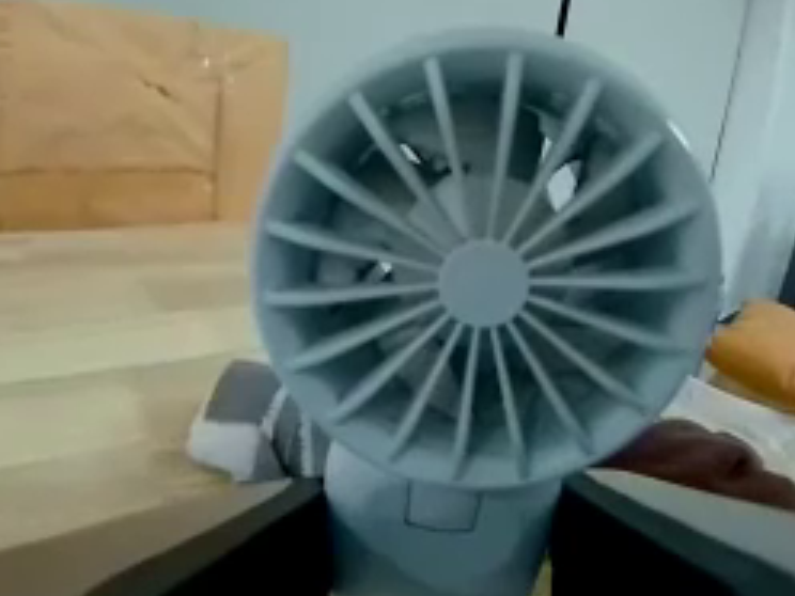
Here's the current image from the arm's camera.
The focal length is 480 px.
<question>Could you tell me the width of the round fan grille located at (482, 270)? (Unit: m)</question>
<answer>About 0.067 m</answer>
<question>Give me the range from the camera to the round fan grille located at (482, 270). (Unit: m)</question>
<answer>About 0.067 m</answer>
